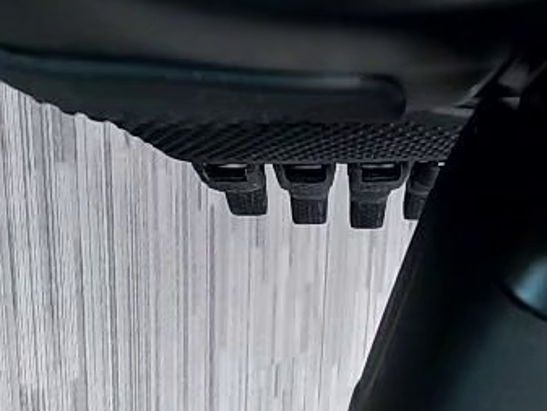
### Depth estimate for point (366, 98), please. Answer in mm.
Roughly 61 mm.

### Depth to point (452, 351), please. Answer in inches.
Roughly 2.2 in.

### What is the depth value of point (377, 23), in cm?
Roughly 5.0 cm.

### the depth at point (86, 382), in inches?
Roughly 30.0 in.

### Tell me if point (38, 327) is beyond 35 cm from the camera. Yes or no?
Yes.

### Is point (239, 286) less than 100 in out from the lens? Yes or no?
Yes.

